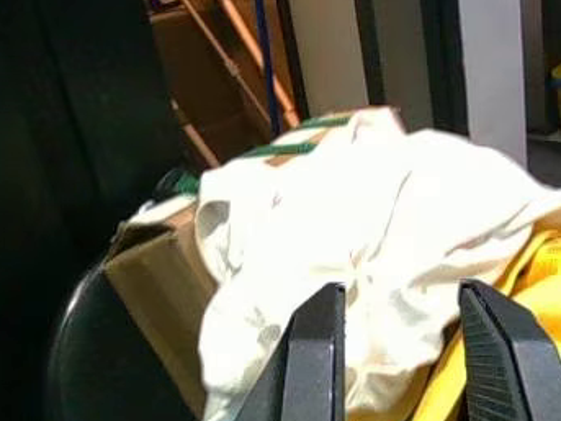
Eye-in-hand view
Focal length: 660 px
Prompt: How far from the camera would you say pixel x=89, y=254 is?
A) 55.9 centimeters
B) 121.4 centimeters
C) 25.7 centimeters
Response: A

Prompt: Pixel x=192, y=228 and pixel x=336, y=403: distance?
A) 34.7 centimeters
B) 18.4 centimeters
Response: A

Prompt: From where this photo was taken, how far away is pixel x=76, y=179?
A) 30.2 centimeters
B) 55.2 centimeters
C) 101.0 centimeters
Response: B

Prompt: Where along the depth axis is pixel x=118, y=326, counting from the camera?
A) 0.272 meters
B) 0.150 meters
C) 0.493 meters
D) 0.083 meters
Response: C

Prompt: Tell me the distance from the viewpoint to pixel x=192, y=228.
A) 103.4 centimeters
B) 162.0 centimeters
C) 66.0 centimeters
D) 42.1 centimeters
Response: D

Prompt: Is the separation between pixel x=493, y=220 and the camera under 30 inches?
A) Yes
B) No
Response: A

